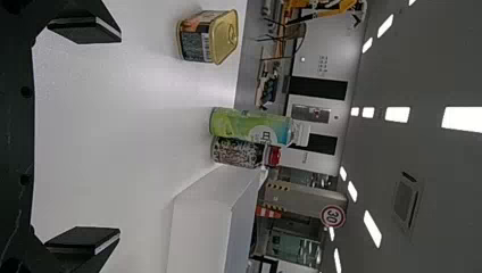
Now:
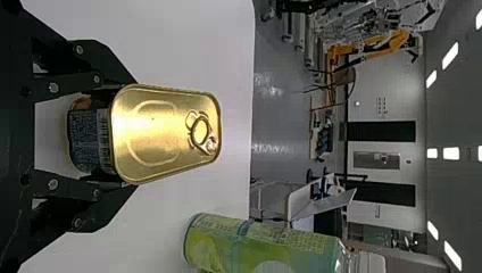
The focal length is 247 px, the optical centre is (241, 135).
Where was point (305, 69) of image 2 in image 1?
[261, 18]
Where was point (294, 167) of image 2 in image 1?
hidden
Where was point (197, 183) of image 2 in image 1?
[216, 88]
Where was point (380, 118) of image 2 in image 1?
[319, 76]
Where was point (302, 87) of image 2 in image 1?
[257, 35]
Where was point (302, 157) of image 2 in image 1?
[248, 103]
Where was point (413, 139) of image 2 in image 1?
[343, 97]
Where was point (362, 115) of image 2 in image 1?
[305, 71]
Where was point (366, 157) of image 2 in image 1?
[302, 110]
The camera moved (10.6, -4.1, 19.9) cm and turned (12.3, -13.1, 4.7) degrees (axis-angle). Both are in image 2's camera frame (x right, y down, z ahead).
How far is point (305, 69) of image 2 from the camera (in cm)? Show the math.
Match in image 1: (261, 18)
Lens distortion: small
With the camera's turn undone = (261, 18) rotated by (-12.3, 13.1, -4.7) degrees = (309, 71)
Shift in x = 309 - 305 = 4 px, too small to triangulate
Depth by eye ≈ 412.2 cm
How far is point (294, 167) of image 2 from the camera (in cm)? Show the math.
Match in image 1: hidden, so can't triangulate
Depth by eye ≈ 362.1 cm
